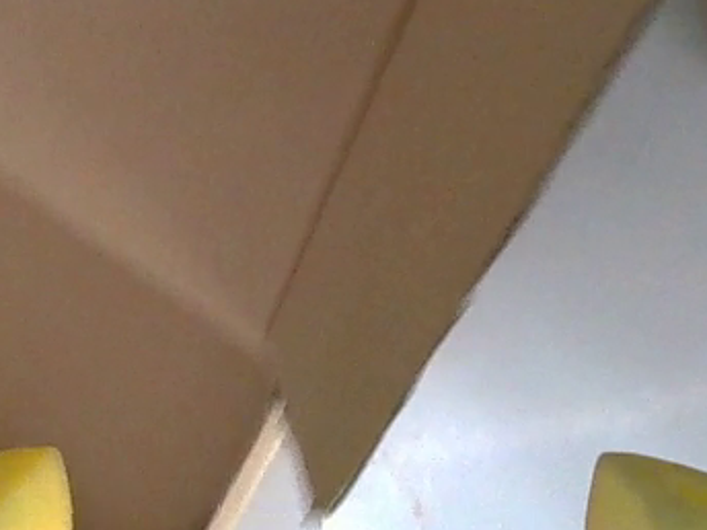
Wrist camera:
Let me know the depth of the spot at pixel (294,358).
0.132m

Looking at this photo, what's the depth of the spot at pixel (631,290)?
0.172m

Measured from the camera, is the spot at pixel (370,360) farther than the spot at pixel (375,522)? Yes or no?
no

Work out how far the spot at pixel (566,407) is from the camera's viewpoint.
0.187m

